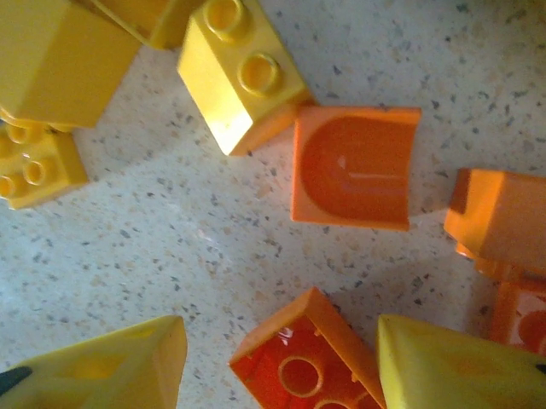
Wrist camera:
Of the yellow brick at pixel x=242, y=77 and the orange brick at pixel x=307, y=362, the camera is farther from the orange brick.
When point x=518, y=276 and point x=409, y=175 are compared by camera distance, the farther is point x=409, y=175.
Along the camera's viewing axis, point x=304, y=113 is 3 inches out.
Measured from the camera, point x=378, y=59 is 4 inches away.
